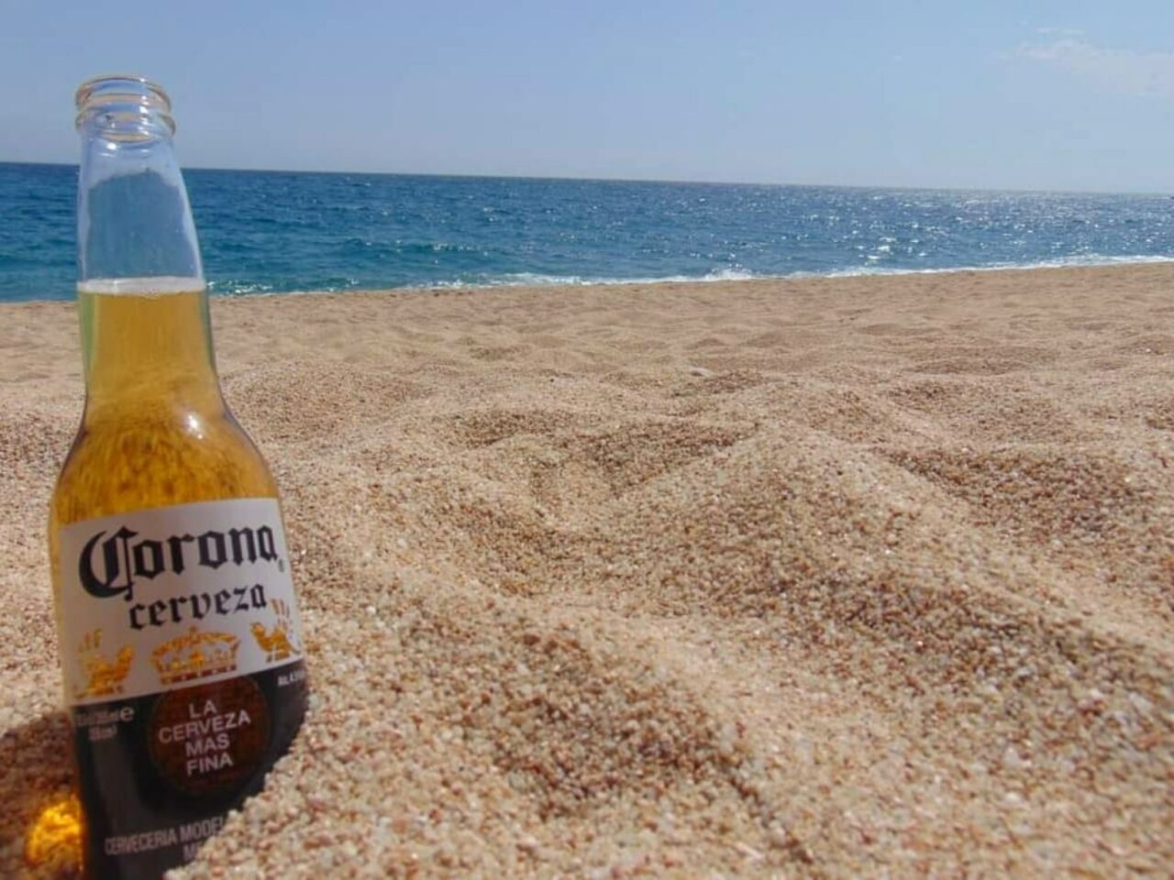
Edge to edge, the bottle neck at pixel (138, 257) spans 3.2cm.
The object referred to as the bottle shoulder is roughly 5.3cm long.
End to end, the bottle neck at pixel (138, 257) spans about 9.1cm.
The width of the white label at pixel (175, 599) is 5.8cm.
